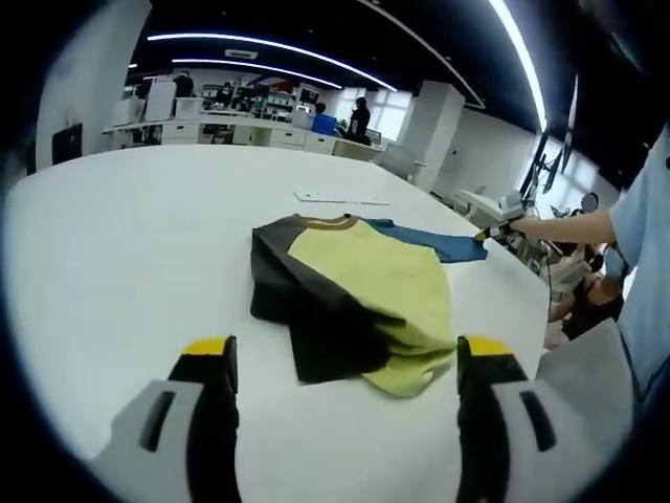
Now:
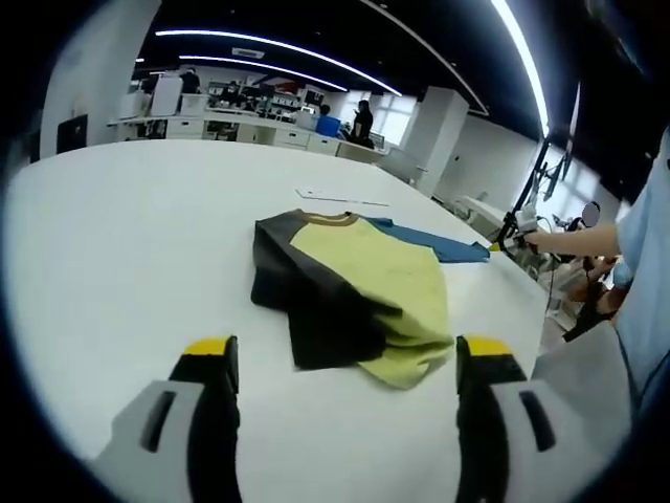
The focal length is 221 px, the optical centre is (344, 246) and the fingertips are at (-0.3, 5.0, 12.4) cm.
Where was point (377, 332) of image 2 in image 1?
[380, 340]
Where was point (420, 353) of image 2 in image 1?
[424, 362]
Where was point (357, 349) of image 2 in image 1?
[360, 359]
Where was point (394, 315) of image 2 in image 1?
[397, 325]
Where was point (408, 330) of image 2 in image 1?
[412, 339]
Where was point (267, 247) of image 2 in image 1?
[265, 258]
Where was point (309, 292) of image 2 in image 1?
[309, 305]
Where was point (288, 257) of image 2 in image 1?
[286, 269]
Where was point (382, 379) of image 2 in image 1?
[386, 390]
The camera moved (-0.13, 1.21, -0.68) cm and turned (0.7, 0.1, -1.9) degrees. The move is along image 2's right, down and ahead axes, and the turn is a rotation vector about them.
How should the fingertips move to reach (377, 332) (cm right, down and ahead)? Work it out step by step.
In image 1: (380, 340)
Lens distortion: too large to triangulate
Depth ≈ 21.0 cm
Right of the camera ≈ 3.3 cm
Down from the camera ≈ 8.8 cm
Offset = (right, down, depth) − fingertips = (3.3, 8.8, 21.0) − (-0.3, 5.0, 12.4) = (3.6, 3.8, 8.6) cm
If I closed now, would that point be between the fingertips? no
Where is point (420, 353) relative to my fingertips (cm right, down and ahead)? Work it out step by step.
In image 1: (424, 362)
Lens distortion: too large to triangulate
Depth ≈ 19.6 cm
Right of the camera ≈ 7.7 cm
Down from the camera ≈ 10.9 cm
Offset = (right, down, depth) − fingertips = (7.7, 10.9, 19.6) − (-0.3, 5.0, 12.4) = (8.0, 5.9, 7.2) cm
If I closed now, would that point be between the fingertips? no
